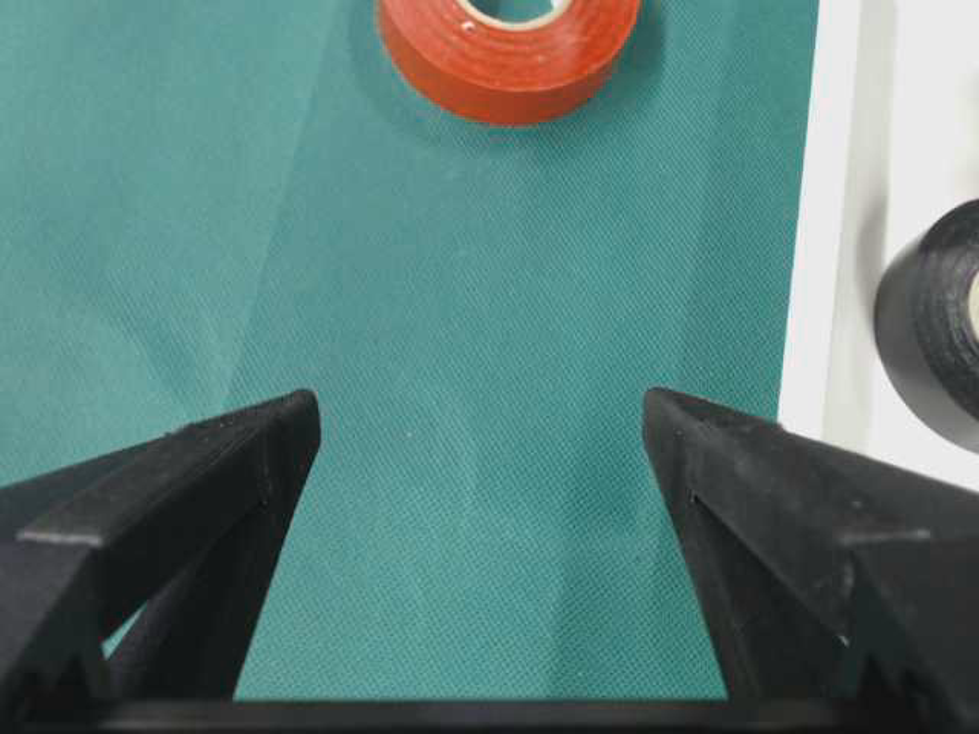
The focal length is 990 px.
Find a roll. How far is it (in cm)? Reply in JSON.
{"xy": [494, 72], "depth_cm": 26.8}
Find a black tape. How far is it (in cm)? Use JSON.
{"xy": [923, 324], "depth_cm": 26.2}
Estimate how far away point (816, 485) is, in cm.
10.2
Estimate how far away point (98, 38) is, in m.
0.278
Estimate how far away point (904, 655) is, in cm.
7.8
